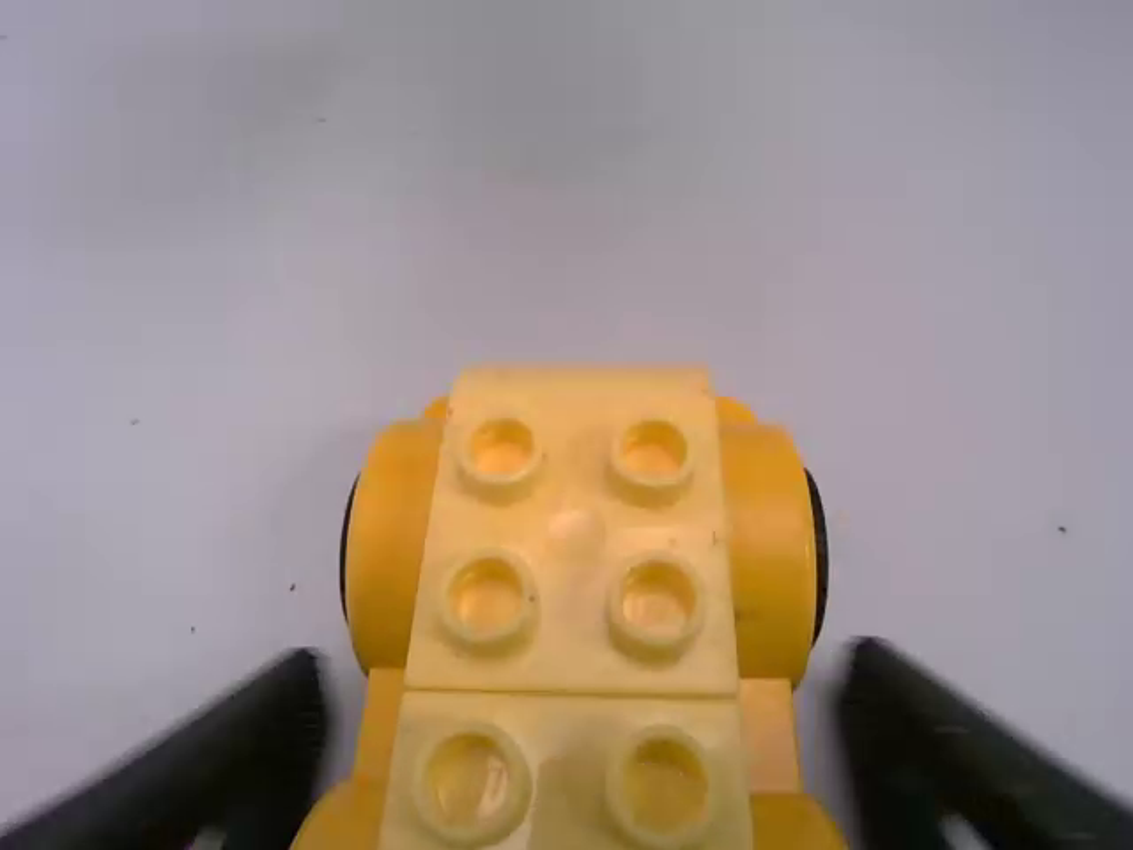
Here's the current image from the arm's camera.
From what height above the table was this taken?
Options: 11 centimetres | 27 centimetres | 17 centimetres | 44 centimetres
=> 11 centimetres
